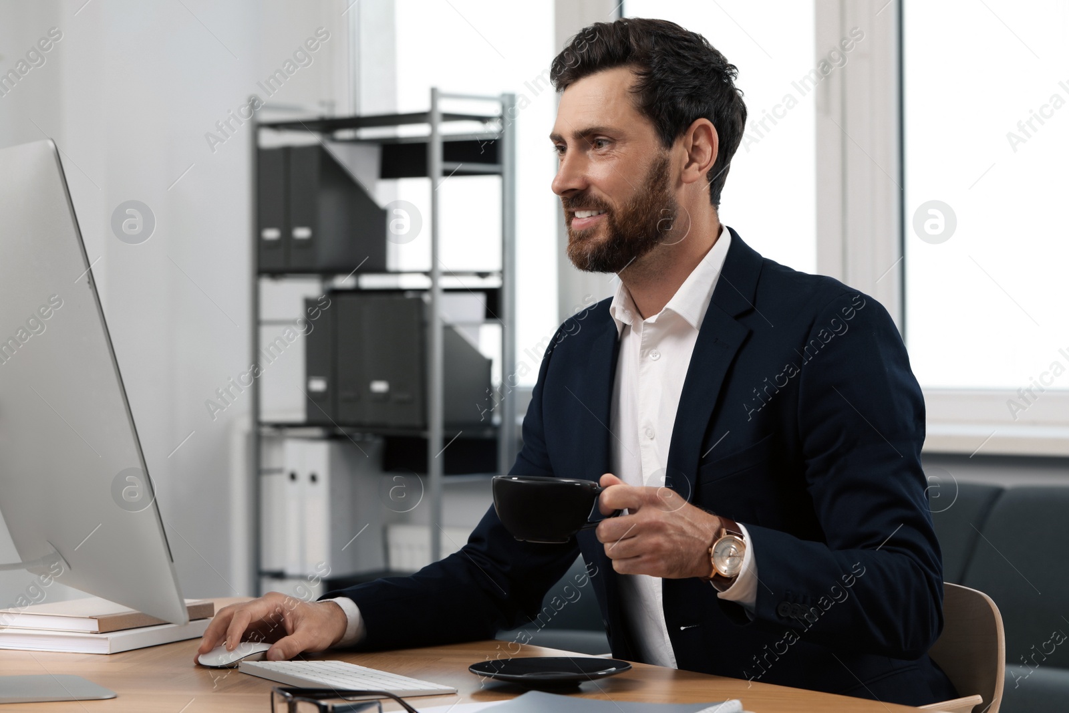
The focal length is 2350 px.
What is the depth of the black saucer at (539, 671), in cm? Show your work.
Edges: (469, 668), (630, 668)
Real size ≈ 12.3 cm
Size in the image = 630 − 469 = 161 px
Distance from the camera = focal length × real size / size in the image = 2350 × 12.3 / 161 = 179.5 cm
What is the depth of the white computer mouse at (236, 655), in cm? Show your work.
Edges: (197, 657), (269, 648)
Real size ≈ 5.8 cm
Size in the image = √((269 − 197)² + (657 − 648)²) = 73 px
Distance from the camera = focal length × real size / size in the image = 2350 × 5.8 / 73 = 186.7 cm
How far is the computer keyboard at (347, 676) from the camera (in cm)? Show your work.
Edges: (238, 668), (456, 688)
Real size ≈ 16.5 cm
Size in the image = √((456 − 238)² + (688 − 668)²) = 219 px
Distance from the camera = focal length × real size / size in the image = 2350 × 16.5 / 219 = 177.1 cm
